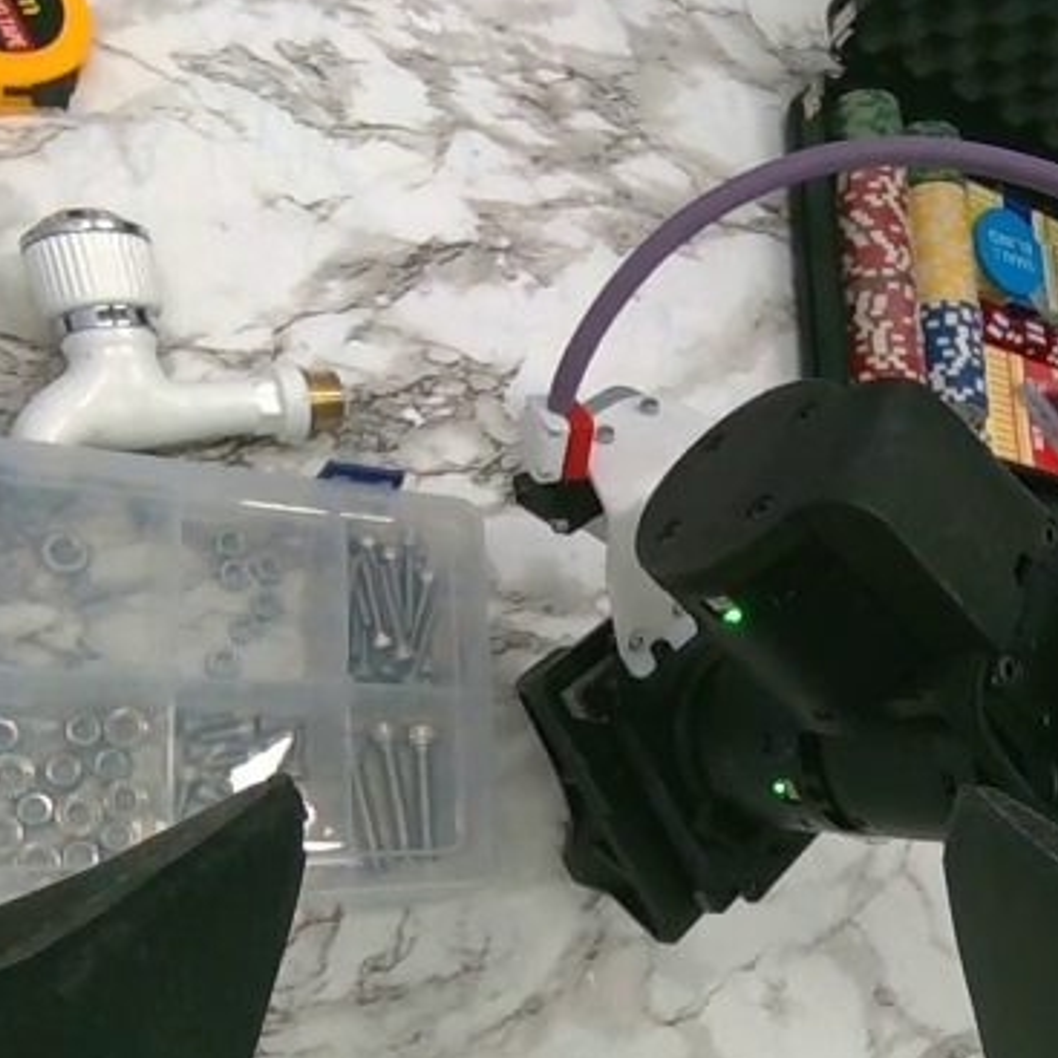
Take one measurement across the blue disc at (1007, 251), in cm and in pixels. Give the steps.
Actual size ≈ 5.2 cm
Opposite edges: (987, 211), (1031, 299)
Size in the image = sqrt((1031 - 987)^2 + (299 - 211)^2) = 98 px
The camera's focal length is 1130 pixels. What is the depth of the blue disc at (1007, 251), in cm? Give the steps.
Depth = focal length * actual size / size in the image = 1130 * 5.2 / 98 = 60.0 cm
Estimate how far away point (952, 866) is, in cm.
14.5
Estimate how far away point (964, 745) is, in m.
0.24
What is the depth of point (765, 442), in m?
0.24
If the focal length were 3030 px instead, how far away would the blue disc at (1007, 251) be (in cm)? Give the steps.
Depth = focal length * actual size / size in the image = 3030 * 5.2 / 98 = 160.8 cm
